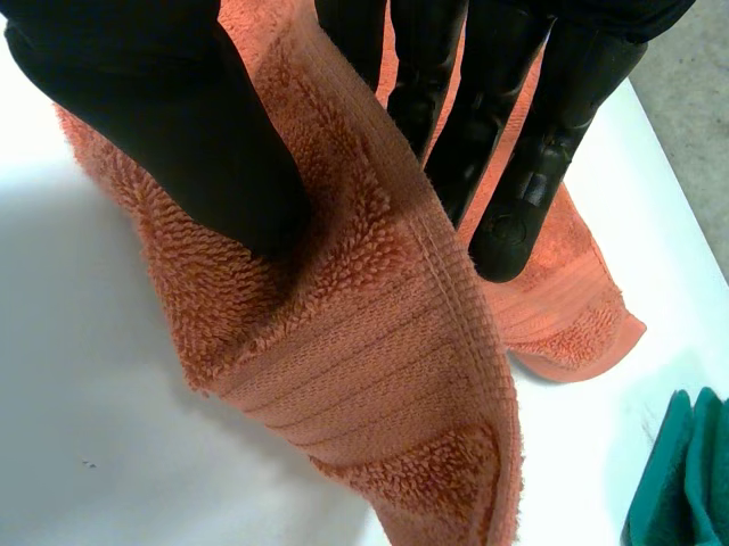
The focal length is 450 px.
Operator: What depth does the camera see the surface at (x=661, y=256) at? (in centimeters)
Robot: 43.0
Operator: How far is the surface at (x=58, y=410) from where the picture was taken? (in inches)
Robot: 4.4
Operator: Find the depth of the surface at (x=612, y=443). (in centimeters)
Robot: 26.3
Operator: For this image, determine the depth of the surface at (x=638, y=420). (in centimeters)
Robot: 29.1
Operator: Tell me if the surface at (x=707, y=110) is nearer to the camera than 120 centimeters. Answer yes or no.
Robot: Yes.
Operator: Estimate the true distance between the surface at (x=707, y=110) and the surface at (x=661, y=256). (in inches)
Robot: 9.9
